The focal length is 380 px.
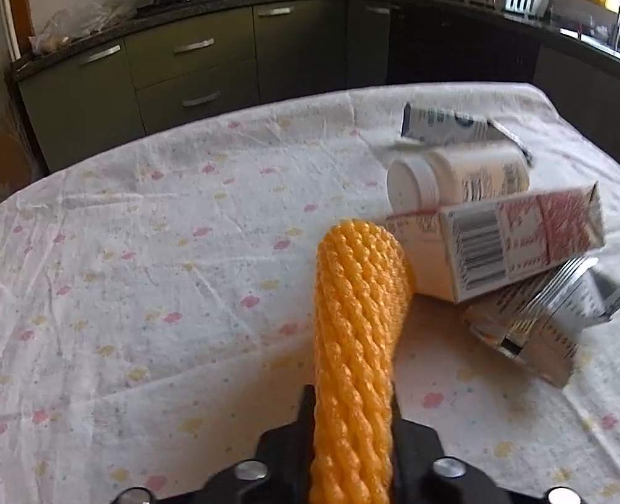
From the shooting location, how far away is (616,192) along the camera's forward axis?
0.866 feet

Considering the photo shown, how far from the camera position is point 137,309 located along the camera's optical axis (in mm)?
188

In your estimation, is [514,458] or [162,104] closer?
[514,458]

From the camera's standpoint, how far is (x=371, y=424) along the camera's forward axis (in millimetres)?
83

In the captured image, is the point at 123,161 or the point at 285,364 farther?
the point at 123,161

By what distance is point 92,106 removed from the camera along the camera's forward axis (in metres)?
1.117

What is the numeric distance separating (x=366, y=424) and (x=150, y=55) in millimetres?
1407

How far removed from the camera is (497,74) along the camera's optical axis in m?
0.879

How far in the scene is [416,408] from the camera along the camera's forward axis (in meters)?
0.140

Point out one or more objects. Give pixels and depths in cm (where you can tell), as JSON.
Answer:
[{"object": "blue-and-white pouch", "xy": [448, 124], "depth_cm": 28.8}, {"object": "white floral cloth", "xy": [112, 295], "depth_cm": 19.7}, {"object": "red-and-white carton", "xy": [518, 243], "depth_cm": 14.5}, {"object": "orange foam net sleeve", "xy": [355, 369]}, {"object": "squashed silver carton", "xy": [543, 320], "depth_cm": 14.0}, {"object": "white bottle", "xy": [460, 178], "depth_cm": 19.3}]

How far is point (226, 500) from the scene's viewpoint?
6.2 centimetres

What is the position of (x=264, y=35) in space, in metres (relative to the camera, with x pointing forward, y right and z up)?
(1.271, -0.185, 0.831)

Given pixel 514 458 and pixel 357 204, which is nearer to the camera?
pixel 514 458

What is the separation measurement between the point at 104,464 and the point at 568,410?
208mm

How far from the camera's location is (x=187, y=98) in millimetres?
1284

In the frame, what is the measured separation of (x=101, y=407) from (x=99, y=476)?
3.4 cm

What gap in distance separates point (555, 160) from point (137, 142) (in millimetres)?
373

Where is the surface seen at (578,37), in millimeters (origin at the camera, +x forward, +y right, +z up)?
(676, 658, 590)
